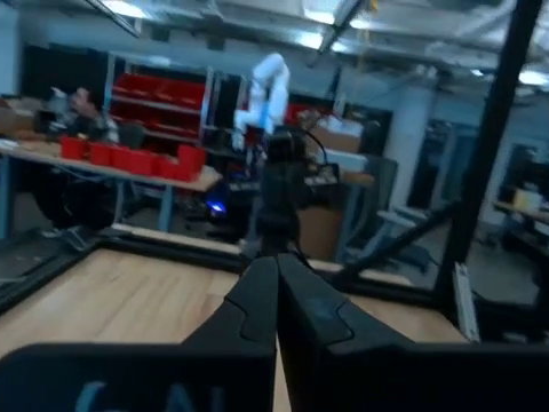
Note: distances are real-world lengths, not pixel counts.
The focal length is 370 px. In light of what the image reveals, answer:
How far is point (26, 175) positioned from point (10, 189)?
0.649 ft

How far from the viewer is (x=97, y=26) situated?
4212mm

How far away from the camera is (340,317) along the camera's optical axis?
0.07m

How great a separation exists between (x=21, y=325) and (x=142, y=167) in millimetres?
1721

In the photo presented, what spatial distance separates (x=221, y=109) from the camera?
3.80m

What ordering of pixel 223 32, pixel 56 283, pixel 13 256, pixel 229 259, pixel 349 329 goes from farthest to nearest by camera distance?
1. pixel 223 32
2. pixel 13 256
3. pixel 229 259
4. pixel 56 283
5. pixel 349 329

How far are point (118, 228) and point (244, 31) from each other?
4129 mm

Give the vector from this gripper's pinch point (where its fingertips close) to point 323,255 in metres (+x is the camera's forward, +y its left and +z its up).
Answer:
(2.320, -0.307, -0.302)

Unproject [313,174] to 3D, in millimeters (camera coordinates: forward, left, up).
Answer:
(621, -64, 52)

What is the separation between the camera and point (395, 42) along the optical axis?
4538 mm

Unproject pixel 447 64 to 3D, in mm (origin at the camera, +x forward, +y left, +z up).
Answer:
(4611, -2066, 1696)

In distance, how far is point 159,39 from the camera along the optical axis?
4342mm

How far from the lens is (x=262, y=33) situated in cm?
441.9

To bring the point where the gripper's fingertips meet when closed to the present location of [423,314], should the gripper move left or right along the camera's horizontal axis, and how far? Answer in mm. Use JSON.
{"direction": "right", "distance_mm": 291}

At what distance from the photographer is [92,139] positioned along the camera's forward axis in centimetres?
234.5

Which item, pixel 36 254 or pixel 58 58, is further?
pixel 58 58

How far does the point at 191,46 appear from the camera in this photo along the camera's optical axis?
4.38 m

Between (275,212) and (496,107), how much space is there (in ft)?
1.50

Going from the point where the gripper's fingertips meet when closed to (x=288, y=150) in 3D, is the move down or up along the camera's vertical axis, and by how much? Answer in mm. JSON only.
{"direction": "up", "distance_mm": 113}

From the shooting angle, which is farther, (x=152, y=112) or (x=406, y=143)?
(x=406, y=143)

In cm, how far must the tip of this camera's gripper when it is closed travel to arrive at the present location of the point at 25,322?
48.5

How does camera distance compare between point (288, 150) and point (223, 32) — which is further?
point (223, 32)

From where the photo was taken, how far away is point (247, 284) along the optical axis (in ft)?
0.27

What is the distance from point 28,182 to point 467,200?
301.8 centimetres

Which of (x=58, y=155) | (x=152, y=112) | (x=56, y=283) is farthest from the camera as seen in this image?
(x=152, y=112)

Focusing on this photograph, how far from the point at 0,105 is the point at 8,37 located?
2.25 m

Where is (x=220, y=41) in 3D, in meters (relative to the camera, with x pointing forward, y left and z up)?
(4.423, 0.661, 1.977)
